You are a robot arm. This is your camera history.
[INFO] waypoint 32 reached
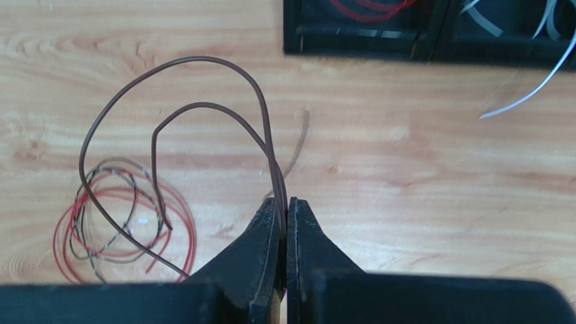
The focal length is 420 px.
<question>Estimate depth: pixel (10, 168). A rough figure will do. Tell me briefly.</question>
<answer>About 382 millimeters from the camera.</answer>
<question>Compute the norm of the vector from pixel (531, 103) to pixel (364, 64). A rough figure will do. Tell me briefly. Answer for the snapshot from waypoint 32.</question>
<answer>Roughly 149 millimeters in a straight line.</answer>
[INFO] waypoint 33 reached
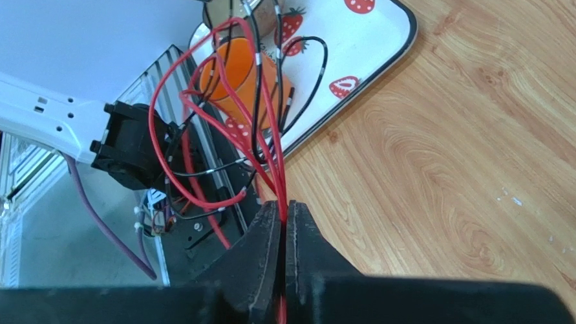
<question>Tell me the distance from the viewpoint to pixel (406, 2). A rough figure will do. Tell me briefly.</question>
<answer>Depth: 489 millimeters.</answer>
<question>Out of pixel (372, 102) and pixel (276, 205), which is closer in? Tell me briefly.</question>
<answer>The closer one is pixel (276, 205).</answer>
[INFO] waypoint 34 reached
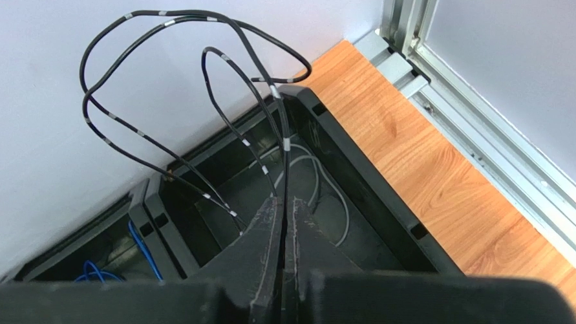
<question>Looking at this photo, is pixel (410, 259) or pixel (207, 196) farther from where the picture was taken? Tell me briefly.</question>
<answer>It's pixel (207, 196).</answer>
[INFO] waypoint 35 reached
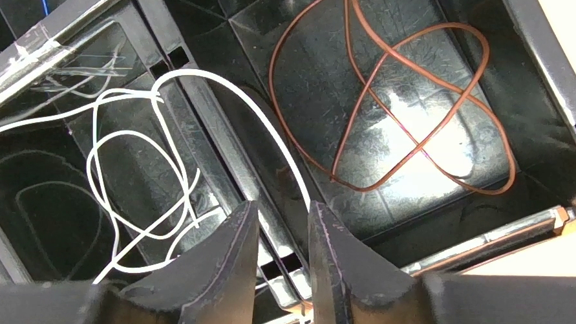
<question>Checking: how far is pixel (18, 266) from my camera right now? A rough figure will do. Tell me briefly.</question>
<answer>The camera is 189 millimeters from pixel (18, 266).</answer>
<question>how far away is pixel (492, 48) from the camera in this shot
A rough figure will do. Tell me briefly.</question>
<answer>Roughly 165 millimeters.</answer>
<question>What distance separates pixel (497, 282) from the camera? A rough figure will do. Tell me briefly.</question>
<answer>34 millimeters.</answer>
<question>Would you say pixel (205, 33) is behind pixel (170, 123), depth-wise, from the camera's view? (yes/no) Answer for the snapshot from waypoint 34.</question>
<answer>No.</answer>
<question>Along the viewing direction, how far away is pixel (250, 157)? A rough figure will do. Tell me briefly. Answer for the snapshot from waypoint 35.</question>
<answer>The camera is 161 millimeters from pixel (250, 157).</answer>
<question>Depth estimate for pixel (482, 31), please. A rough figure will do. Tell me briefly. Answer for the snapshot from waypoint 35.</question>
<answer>I'd estimate 166 millimeters.</answer>
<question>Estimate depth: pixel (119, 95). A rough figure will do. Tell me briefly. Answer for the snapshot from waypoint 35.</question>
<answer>236 millimeters, roughly.</answer>
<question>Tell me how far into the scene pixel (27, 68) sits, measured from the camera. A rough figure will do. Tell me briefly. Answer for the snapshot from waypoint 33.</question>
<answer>Roughly 693 millimeters from the viewpoint.</answer>
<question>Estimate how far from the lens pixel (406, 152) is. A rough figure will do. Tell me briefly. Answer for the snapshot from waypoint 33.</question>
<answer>I'd estimate 412 millimeters.</answer>
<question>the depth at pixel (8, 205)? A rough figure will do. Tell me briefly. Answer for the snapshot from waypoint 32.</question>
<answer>Approximately 380 millimeters.</answer>
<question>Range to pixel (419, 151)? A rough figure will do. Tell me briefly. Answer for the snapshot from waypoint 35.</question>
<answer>About 222 millimeters.</answer>
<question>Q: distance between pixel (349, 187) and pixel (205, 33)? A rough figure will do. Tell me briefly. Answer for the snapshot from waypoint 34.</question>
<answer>About 133 millimeters.</answer>
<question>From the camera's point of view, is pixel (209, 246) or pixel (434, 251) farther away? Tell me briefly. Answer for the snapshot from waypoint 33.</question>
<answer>It would be pixel (209, 246).</answer>
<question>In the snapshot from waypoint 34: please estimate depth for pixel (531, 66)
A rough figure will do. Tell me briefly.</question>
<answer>About 292 millimeters.</answer>
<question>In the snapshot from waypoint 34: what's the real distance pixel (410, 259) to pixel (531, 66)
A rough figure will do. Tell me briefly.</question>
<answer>Straight line: 165 millimeters.</answer>
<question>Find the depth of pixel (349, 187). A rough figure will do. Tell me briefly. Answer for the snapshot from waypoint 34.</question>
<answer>It's about 281 millimeters away.</answer>
